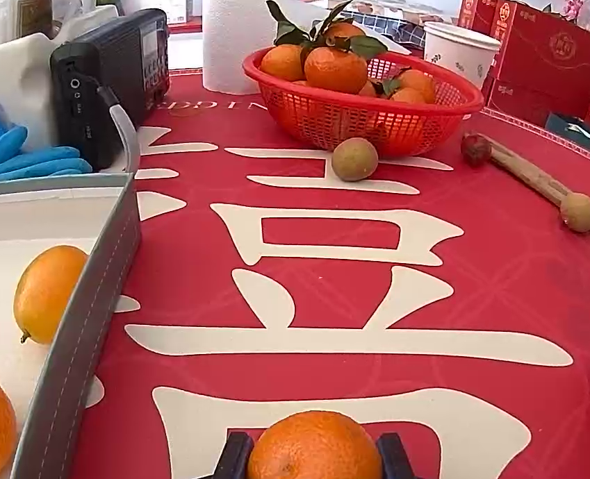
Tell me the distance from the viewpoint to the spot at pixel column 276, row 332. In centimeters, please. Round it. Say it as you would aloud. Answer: Sixteen centimetres
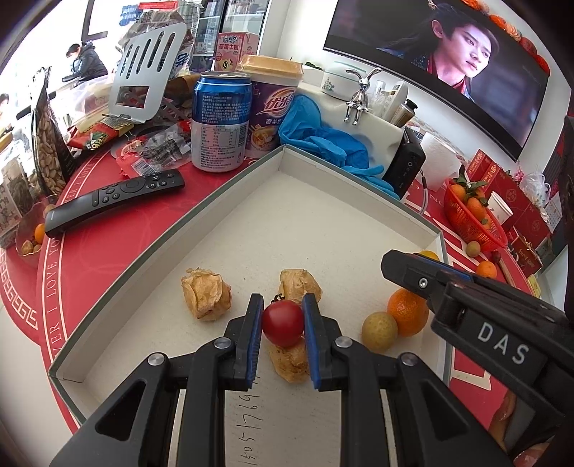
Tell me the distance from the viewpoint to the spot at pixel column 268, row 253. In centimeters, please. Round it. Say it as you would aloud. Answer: Seventeen centimetres
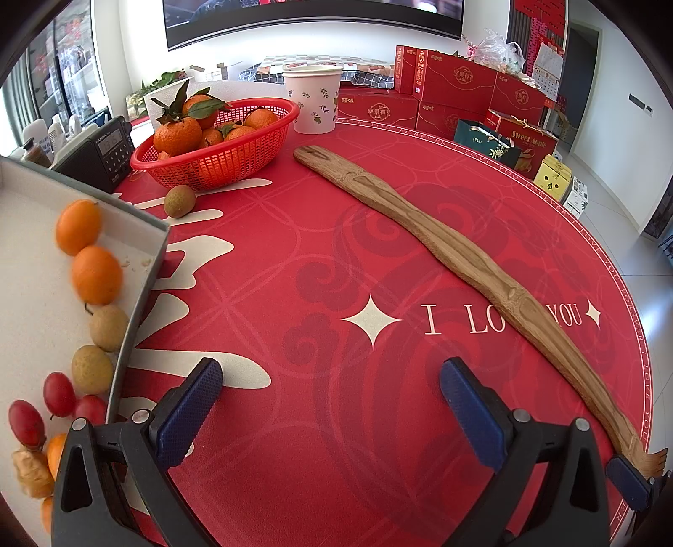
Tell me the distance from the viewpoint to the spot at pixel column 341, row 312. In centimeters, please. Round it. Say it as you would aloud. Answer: Thirteen centimetres
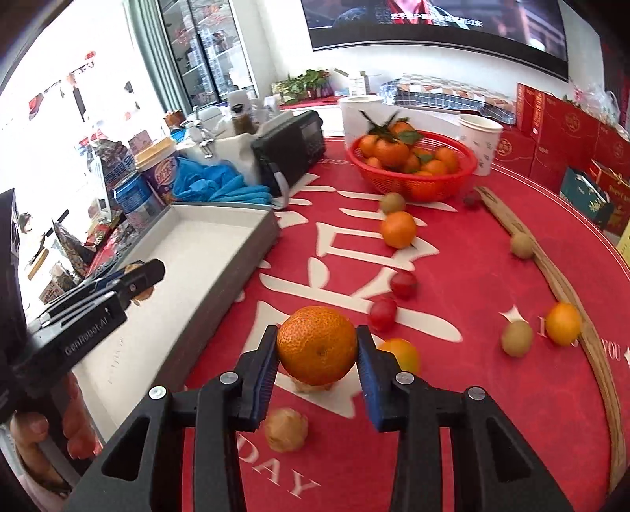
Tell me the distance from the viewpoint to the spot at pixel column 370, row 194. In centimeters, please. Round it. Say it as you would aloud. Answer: Thirty centimetres
